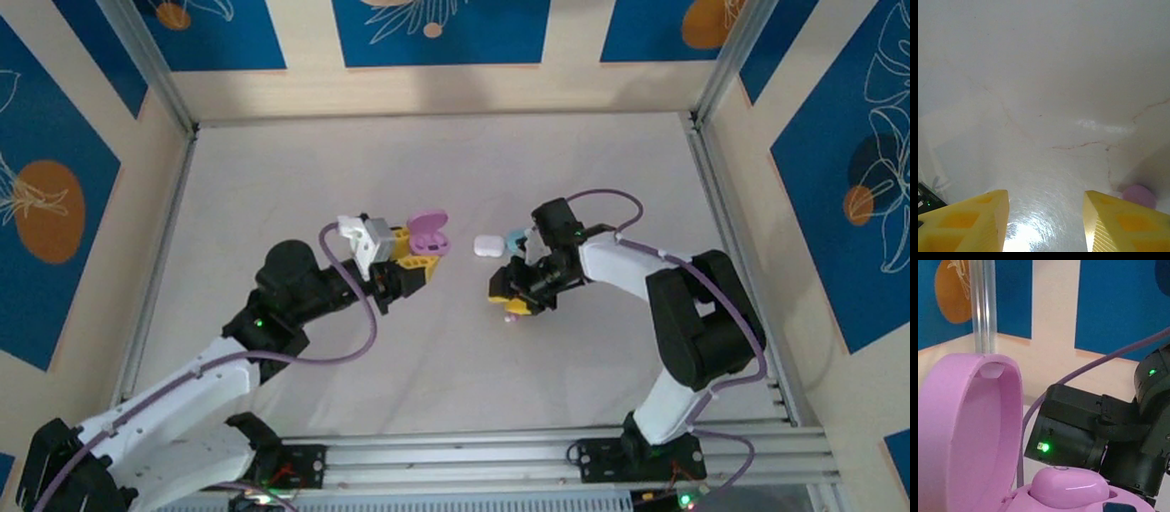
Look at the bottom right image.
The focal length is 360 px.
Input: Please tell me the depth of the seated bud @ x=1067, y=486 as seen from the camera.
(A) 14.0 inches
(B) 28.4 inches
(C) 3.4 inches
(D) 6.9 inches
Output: (C) 3.4 inches
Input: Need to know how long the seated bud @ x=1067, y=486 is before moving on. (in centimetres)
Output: 1.9 centimetres
